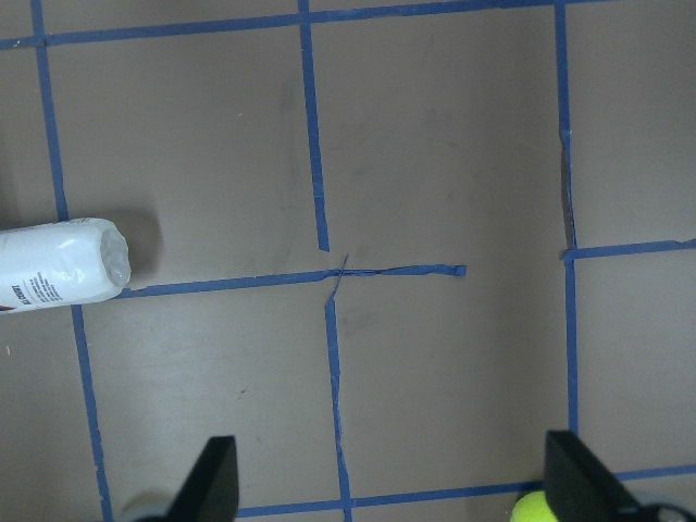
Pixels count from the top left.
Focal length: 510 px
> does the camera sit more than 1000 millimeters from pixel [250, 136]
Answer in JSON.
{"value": false}
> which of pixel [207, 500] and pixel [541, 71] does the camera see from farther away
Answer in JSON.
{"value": "pixel [541, 71]"}
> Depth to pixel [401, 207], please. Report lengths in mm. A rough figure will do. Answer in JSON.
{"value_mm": 484}
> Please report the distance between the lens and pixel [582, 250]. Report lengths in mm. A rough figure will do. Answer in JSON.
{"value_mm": 493}
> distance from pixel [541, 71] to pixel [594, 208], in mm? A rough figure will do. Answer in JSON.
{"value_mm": 140}
